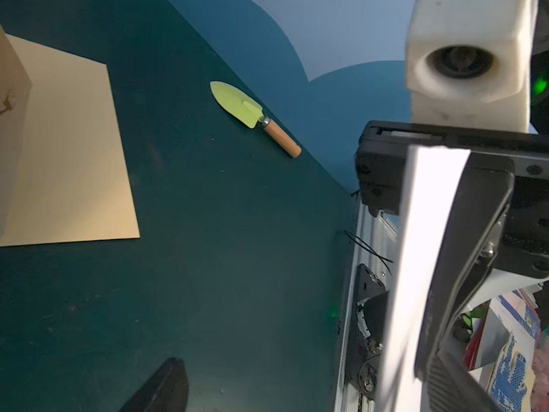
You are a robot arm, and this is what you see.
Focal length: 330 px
the smooth tan paper envelope side-to-side offset:
0.23 m to the left
the smooth tan paper envelope distance from lens:
0.31 m
